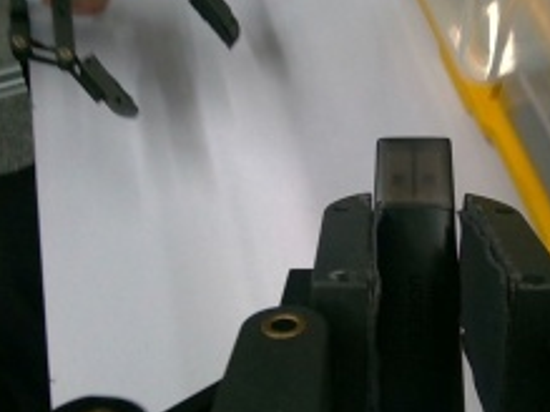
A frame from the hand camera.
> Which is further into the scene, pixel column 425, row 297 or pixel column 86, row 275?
Pixel column 86, row 275.
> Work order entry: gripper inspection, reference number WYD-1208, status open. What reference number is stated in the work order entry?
WYD-1208
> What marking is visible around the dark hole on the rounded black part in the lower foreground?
A brass-coloured ring
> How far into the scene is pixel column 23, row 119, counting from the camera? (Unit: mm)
About 1328 millimetres.
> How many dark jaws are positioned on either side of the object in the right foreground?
There are two jaws, one on each side of the object.
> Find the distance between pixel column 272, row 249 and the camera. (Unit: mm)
About 348 millimetres.
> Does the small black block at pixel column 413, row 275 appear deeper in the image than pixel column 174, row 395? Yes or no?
No.
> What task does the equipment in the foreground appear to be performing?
A gripper appears to be holding a small black object with a translucent end above a white surface.
